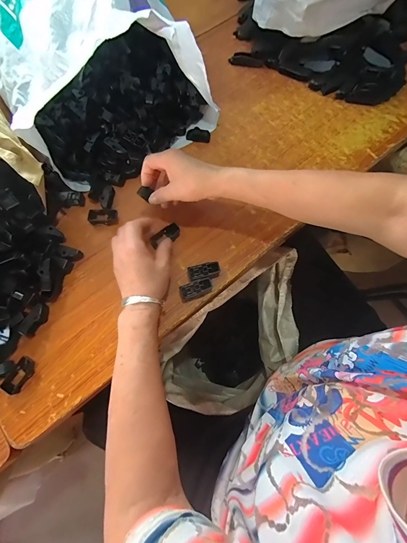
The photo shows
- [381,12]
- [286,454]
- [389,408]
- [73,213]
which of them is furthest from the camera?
[381,12]

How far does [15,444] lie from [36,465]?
62.9 centimetres

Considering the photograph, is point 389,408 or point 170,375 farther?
point 170,375

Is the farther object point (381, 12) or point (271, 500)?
point (381, 12)

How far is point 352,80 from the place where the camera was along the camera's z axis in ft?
1.78

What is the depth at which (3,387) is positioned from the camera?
1.225ft

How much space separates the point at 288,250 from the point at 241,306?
40.5 centimetres

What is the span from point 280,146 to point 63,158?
0.40 metres

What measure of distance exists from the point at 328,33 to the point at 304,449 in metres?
0.70

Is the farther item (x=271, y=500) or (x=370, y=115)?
(x=370, y=115)

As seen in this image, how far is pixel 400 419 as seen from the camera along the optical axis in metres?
0.21

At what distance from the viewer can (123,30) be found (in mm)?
332

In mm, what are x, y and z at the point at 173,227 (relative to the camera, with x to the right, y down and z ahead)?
(-50, -74, 455)

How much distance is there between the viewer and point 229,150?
52.3cm

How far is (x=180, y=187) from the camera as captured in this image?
15.42 inches

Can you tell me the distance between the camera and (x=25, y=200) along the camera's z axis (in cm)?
42.2

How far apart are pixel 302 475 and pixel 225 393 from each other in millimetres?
392

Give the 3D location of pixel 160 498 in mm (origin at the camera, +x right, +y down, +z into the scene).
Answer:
(-42, 221, 262)

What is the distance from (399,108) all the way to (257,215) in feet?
1.24

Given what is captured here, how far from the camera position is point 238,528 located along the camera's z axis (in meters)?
0.22

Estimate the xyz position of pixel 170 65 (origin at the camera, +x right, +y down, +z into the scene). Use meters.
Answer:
(-0.063, -0.390, 0.511)

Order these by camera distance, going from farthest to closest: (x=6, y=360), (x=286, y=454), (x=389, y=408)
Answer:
(x=6, y=360) > (x=286, y=454) > (x=389, y=408)

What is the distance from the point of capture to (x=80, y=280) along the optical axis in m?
0.44
